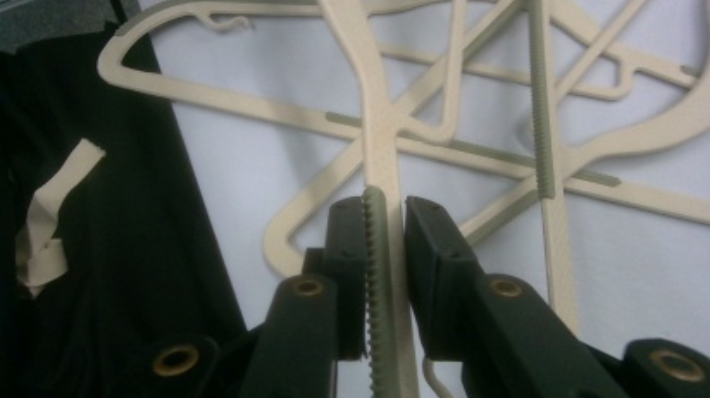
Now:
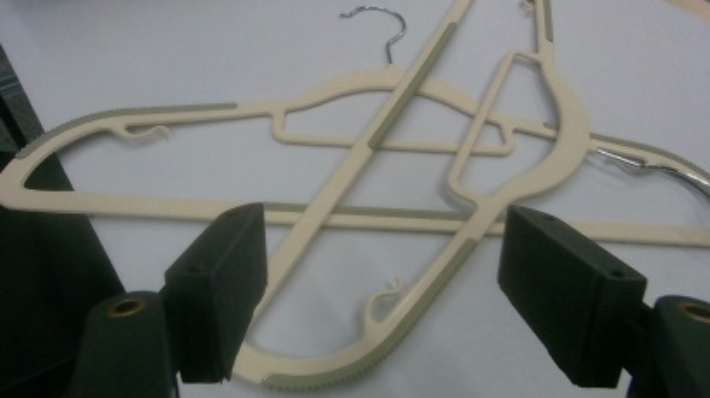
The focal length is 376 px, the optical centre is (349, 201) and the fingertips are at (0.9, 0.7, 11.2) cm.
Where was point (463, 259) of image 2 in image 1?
[521, 209]
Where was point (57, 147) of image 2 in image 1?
[150, 27]
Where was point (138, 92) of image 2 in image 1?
out of view
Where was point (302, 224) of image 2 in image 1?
[363, 144]
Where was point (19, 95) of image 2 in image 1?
out of view
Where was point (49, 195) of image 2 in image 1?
[141, 75]
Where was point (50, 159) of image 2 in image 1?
[144, 39]
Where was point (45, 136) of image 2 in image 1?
[141, 16]
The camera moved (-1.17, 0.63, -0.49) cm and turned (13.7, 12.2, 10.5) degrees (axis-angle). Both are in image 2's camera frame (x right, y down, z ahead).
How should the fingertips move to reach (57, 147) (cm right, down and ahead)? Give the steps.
In image 1: (150, 27)
Lens distortion: small
With the camera's turn undone = (150, 27) rotated by (-13.7, -12.2, -10.5) degrees = (29, 157)
Shift in x = 29 − 57 = -28 px
Pixels from centre = 29 − 349 = -320 px
Depth = (focal length × move right − pixels from centre × move ahead) ÷ shift = (376 × (-1.17) − (-320) × (-0.49)) ÷ (-28) = (-439.92 − 156.8) ÷ (-28) = -596.72 ÷ (-28) = 21.3 cm
Right of the camera ≈ -16.7 cm
Down from the camera ≈ -3.1 cm
From the fingertips = (right, down, depth) − fingertips = (-16.7, -3.1, 21.3) − (0.9, 0.7, 11.2) = (-17.6, -3.8, 10.1) cm
Between the fingers? no
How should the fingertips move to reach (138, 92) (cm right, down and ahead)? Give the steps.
In image 1: out of view, so can't triangulate
Estimated depth ≈ 24.3 cm
Right of the camera = (x − centre x) × depth ÷ focal length = (138 − 349) × 24.3 ÷ 376 = -13.6 cm
Down from the camera = (y − centre y) × depth ÷ focal length = (92 − 201) × 24.3 ÷ 376 = -7.0 cm
From the fingertips = (right, down, depth) − fingertips = (-13.6, -7.0, 24.3) − (0.9, 0.7, 11.2) = (-14.5, -7.7, 13.1) cm
Between the fingers? no
